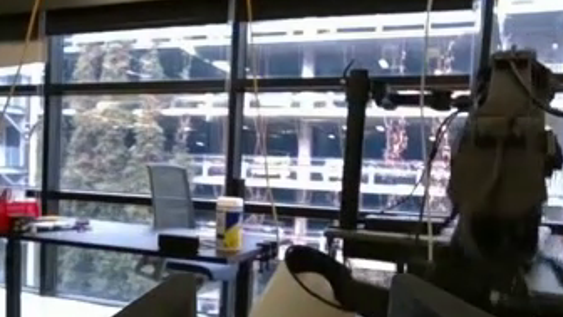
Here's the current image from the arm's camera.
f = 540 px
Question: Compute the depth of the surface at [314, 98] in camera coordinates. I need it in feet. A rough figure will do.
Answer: 10 ft.

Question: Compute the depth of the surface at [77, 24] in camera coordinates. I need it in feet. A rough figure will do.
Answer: 12 ft.

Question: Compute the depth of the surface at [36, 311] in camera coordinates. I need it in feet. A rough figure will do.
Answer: 11 ft.

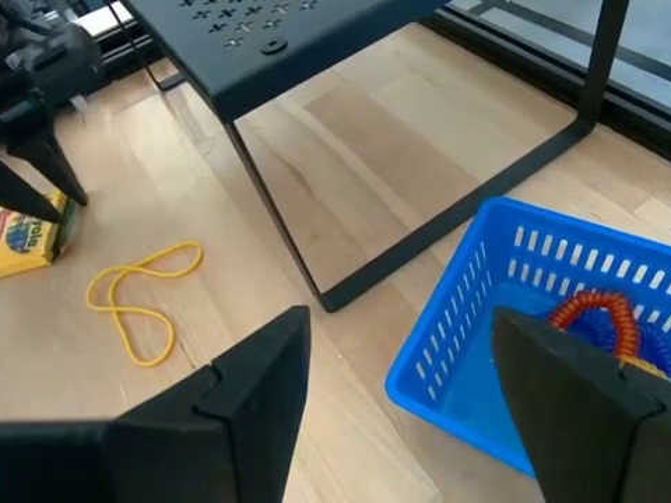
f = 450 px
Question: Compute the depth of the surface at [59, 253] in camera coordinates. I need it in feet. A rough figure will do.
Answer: 1 ft.

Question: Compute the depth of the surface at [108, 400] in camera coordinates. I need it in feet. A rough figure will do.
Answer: 1 ft.

